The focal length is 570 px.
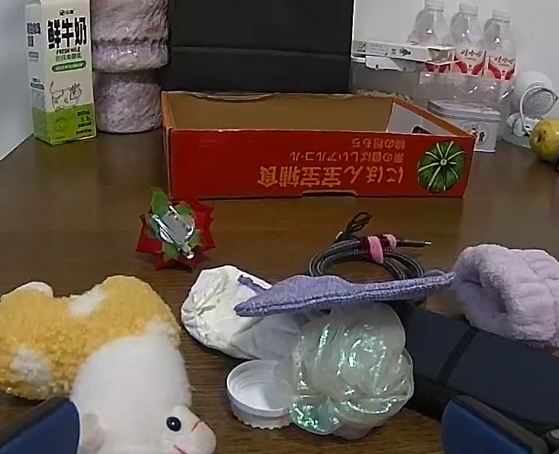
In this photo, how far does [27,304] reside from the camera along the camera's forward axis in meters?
0.266

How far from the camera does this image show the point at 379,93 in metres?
0.837

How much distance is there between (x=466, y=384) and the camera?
27.2cm

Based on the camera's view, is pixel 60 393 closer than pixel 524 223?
Yes

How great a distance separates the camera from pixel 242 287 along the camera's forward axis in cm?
38.1

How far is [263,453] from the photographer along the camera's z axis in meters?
0.258

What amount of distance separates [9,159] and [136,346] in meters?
0.539

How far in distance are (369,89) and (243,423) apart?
65.9 centimetres

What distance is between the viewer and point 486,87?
896mm

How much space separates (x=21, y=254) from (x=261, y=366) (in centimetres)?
25.0

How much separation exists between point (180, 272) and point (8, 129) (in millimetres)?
647

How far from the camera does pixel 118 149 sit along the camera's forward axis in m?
0.730

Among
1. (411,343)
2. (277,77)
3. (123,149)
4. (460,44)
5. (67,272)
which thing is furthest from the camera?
(460,44)

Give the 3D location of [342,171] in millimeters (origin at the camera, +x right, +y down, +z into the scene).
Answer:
(64, -57, 580)

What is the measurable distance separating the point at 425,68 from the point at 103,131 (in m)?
0.511

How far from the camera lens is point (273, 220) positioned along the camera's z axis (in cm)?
52.5

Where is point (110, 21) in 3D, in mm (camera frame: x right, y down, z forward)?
(-232, -288, 733)

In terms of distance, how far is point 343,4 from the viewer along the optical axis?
2.505ft

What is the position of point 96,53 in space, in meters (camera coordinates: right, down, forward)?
(-0.255, -0.247, 0.750)

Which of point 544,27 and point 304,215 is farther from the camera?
point 544,27

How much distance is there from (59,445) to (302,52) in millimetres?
739

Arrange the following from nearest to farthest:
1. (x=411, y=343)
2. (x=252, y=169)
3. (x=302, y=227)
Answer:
(x=411, y=343) → (x=302, y=227) → (x=252, y=169)

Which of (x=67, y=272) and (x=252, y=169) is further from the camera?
(x=252, y=169)
